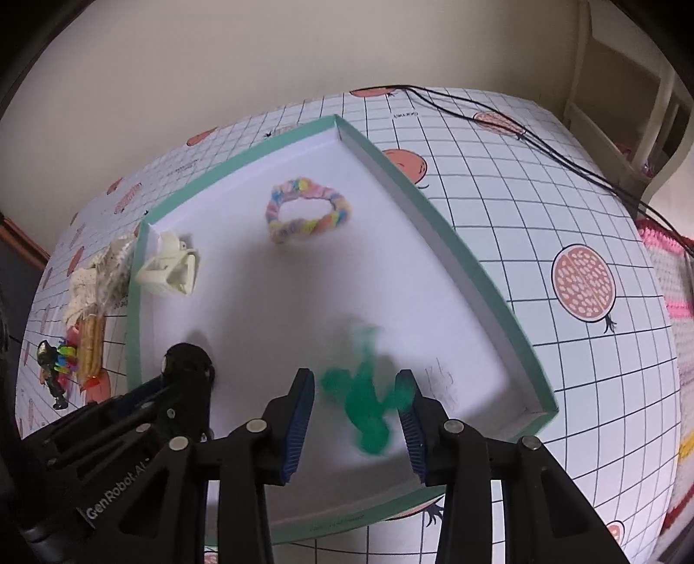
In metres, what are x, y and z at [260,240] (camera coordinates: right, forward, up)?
(-0.070, 0.193, 0.050)

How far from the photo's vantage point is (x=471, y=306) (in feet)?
0.469

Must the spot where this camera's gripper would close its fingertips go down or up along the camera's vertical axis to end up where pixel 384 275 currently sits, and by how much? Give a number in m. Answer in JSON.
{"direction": "up", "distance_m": 0.055}

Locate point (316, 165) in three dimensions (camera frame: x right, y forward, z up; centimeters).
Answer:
(-3.2, 22.1, 12.9)

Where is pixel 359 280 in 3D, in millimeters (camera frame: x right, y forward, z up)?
(5, 164, 15)

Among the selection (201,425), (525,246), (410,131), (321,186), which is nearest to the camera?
(201,425)

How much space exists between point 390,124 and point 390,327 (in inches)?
9.02

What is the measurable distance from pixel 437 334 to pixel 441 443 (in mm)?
79

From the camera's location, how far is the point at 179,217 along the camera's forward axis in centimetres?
22.9

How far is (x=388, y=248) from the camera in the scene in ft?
0.559

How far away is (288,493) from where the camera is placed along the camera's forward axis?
119 millimetres

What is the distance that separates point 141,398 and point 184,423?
0.119ft

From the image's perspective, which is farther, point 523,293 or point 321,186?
point 321,186

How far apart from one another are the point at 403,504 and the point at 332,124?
297 millimetres

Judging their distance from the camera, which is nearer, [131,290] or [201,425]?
[201,425]

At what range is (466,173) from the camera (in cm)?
19.3

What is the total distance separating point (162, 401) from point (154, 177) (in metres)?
0.409

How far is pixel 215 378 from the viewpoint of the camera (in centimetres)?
15.4

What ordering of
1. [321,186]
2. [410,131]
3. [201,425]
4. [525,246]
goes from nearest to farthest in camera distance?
[201,425]
[525,246]
[321,186]
[410,131]

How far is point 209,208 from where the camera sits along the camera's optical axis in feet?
0.745

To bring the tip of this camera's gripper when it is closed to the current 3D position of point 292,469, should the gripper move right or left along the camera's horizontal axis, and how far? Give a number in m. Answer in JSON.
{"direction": "left", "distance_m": 0.019}

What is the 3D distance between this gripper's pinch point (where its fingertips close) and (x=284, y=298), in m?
0.071

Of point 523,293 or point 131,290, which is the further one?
point 131,290

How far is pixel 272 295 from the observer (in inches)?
6.69

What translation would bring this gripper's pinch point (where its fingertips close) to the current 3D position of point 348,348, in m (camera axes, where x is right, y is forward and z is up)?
(-0.003, 0.018, 0.012)

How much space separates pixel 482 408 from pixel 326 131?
0.874 feet

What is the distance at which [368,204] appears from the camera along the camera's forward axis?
0.190 metres
